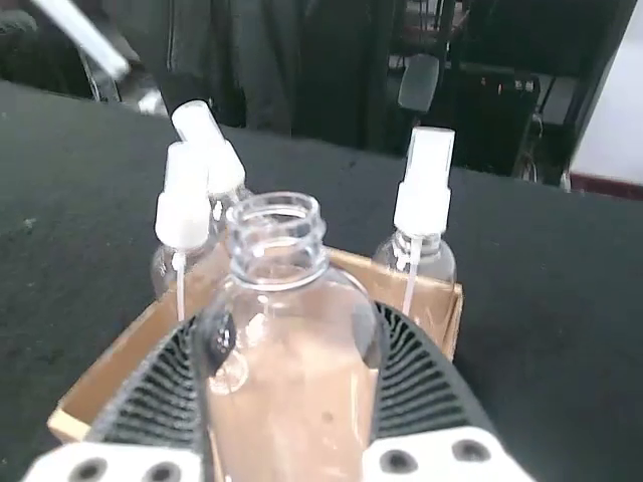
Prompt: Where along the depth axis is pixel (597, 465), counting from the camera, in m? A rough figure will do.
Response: 0.23 meters

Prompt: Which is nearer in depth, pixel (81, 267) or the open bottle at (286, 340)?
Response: the open bottle at (286, 340)

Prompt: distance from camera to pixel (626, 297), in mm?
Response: 306 millimeters

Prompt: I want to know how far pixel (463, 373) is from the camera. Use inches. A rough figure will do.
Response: 10 inches

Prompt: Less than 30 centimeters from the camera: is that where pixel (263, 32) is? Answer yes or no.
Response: no

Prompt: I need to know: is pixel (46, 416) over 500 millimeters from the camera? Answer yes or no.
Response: no

